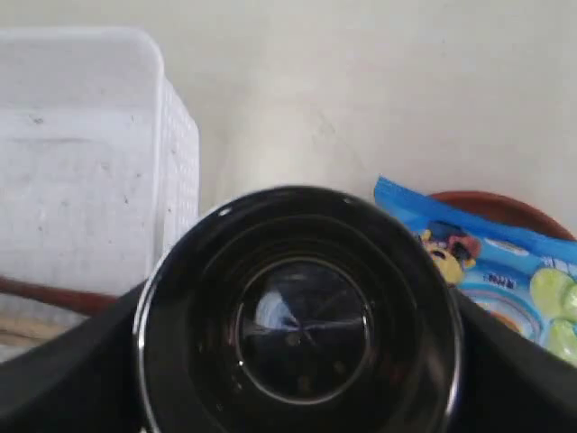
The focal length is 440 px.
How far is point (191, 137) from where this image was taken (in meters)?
0.267

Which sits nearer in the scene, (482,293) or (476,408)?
(476,408)

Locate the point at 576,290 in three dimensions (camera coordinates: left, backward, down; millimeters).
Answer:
(-135, -210, 43)

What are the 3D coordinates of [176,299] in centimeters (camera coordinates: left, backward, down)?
(2.4, -9.8, 2.2)

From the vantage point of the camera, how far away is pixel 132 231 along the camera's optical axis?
0.910 ft

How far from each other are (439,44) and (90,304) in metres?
0.264

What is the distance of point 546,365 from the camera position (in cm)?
7.8

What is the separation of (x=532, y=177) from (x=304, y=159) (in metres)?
0.134

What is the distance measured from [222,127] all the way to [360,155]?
0.290ft

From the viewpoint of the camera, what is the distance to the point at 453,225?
8.79 inches

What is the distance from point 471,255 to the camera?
21.7 centimetres

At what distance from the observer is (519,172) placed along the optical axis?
0.263m

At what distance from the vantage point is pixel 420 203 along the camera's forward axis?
8.94 inches

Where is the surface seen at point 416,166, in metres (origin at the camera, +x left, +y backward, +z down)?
(-0.078, -0.269, -0.020)

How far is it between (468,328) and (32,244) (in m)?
0.272

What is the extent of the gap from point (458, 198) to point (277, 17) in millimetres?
159

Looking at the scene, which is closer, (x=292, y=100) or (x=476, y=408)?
(x=476, y=408)

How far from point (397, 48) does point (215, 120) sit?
0.122 meters

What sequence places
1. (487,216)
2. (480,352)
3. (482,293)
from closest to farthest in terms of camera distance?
(480,352) → (482,293) → (487,216)

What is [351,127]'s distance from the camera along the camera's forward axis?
27.5 centimetres

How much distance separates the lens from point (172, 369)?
3.65 inches

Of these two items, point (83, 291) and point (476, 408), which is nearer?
point (476, 408)

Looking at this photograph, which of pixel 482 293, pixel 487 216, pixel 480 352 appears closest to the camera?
pixel 480 352
